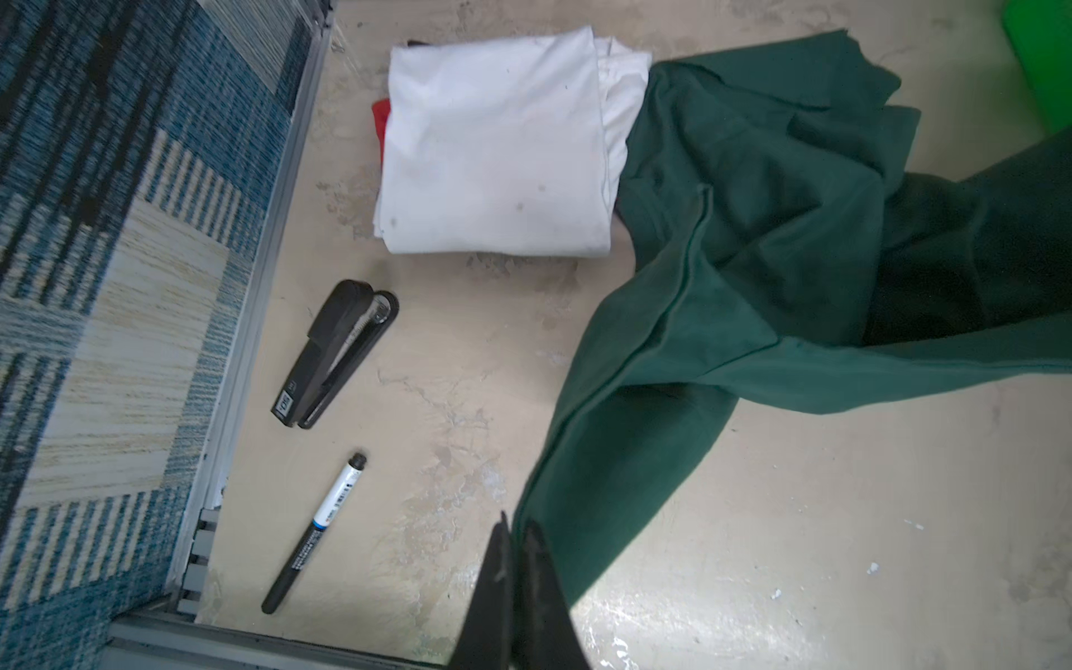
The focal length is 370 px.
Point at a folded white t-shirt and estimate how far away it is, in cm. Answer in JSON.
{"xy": [498, 146], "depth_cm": 35.3}
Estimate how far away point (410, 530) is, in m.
0.349
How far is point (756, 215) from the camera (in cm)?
35.6
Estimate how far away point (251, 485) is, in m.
0.373
